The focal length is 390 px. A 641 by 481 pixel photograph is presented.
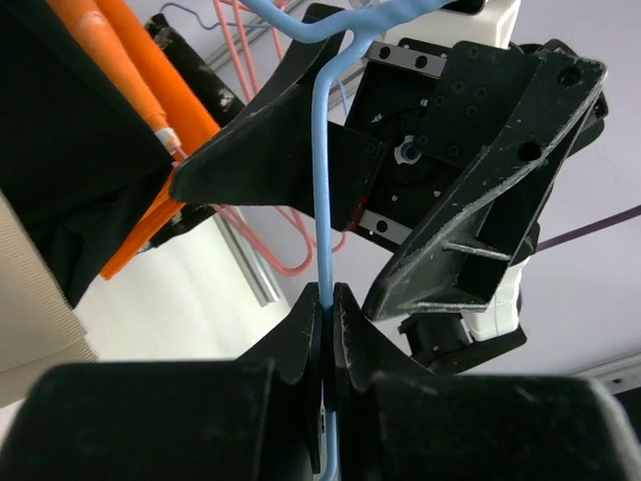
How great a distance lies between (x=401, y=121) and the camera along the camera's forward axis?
7.81 inches

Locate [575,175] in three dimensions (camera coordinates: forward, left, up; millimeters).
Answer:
(764, -492, 129)

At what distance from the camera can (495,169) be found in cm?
13.3

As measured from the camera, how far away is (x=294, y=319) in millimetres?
103

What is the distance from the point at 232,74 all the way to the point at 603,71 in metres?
0.96

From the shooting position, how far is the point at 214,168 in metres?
0.15

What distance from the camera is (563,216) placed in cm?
78.2

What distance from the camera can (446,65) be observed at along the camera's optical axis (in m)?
0.17

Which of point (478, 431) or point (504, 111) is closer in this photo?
point (478, 431)

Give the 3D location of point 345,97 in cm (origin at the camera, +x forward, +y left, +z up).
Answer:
(74.7, -3.7, 27.4)

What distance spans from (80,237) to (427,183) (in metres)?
0.26

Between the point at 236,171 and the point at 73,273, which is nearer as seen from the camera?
the point at 236,171

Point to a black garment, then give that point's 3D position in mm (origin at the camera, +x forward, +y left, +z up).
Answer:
(59,151), at (279, 192, 65)

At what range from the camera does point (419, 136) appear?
181 mm

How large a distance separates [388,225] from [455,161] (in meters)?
0.04

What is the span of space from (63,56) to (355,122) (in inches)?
9.05

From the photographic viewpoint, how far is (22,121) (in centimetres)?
27.8

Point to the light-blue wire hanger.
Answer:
(323, 180)

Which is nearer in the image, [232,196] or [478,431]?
[478,431]
